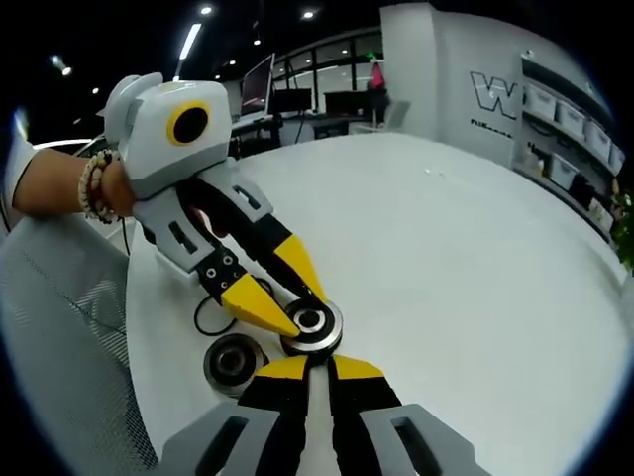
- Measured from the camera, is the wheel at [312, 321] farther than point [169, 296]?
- No
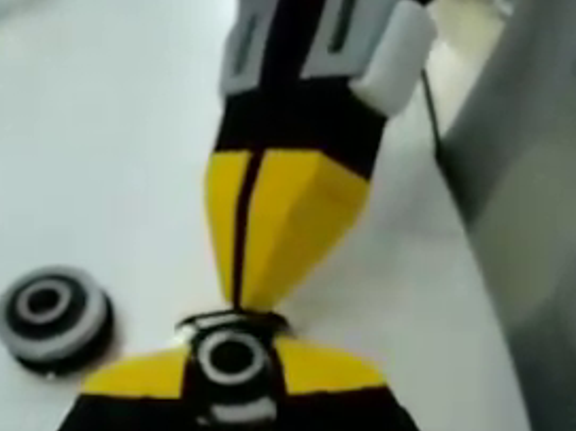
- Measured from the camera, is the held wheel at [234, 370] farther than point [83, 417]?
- Yes
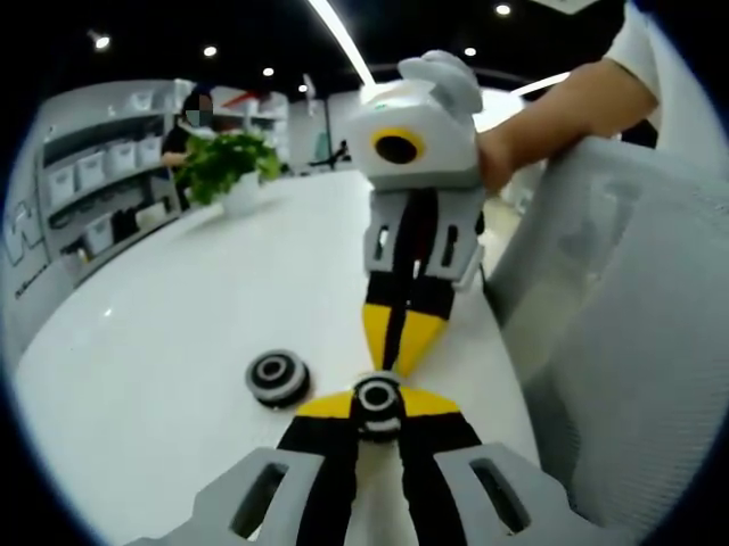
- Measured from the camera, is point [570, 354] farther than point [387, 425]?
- Yes
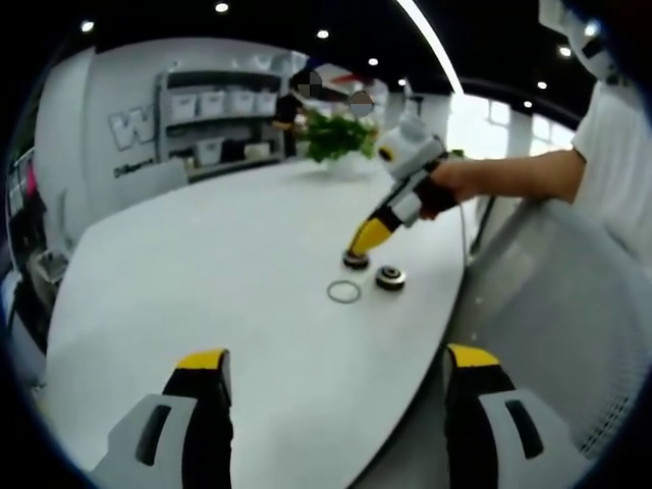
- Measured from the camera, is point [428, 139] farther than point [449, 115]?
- No
